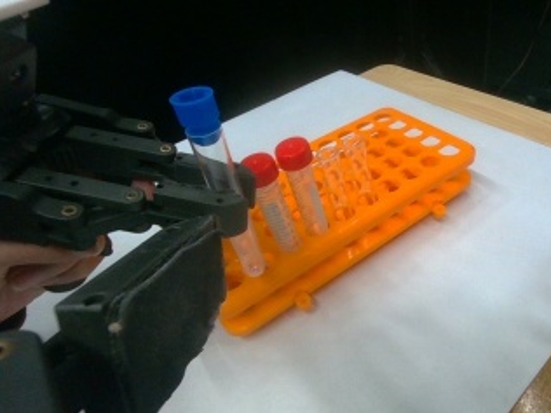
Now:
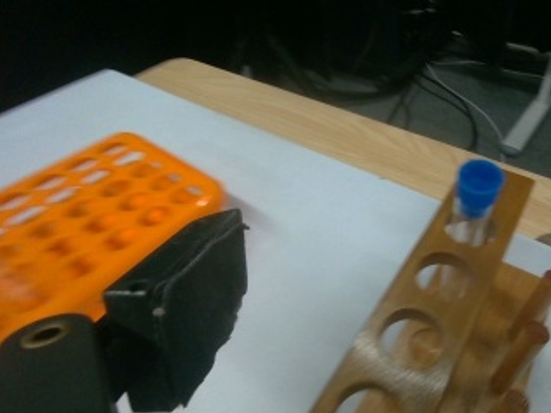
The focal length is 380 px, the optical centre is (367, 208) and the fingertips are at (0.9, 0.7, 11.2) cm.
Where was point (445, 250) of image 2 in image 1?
out of view
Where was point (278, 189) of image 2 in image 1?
[498, 162]
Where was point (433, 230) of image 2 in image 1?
out of view
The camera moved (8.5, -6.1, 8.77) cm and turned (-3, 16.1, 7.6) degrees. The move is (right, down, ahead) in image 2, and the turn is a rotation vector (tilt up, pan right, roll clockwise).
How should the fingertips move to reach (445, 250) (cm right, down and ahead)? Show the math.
Match in image 1: out of view, so can't triangulate
Estimated depth: about 15.7 cm
Right of the camera = (x - centre x) * depth / focal length = (445 - 367) * 15.7 / 380 = 3.2 cm
Down from the camera = (y - centre y) * depth / focal length = (250 - 208) * 15.7 / 380 = 1.7 cm
From the fingertips = (right, down, depth) - fingertips = (3.2, 1.7, 15.7) - (0.9, 0.7, 11.2) = (2.3, 1.0, 4.5) cm
Between the fingers? no
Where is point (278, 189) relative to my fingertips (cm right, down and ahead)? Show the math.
Match in image 1: (498, 162)
Lens distortion: small
With the camera's turn undone = (498, 162) rotated by (3, -16.1, -7.6) degrees = (379, 135)
Shift in x = 379 - 278 = 101 px
Pixels from centre = 379 - 367 = 12 px
Depth = (focal length * move right - pixels from centre * move ahead) / shift = (380 * 8.5 - 12 * 8.77) / 101 = (3230 - 105.24) / 101 = 3124.76 / 101 = 30.9 cm
Right of the camera = (x - centre x) * depth / focal length = (278 - 367) * 30.9 / 380 = -7.2 cm
Down from the camera = (y - centre y) * depth / focal length = (189 - 208) * 30.9 / 380 = -1.5 cm
From the fingertips = (right, down, depth) - fingertips = (-7.2, -1.5, 30.9) - (0.9, 0.7, 11.2) = (-8.1, -2.2, 19.7) cm
Between the fingers? no
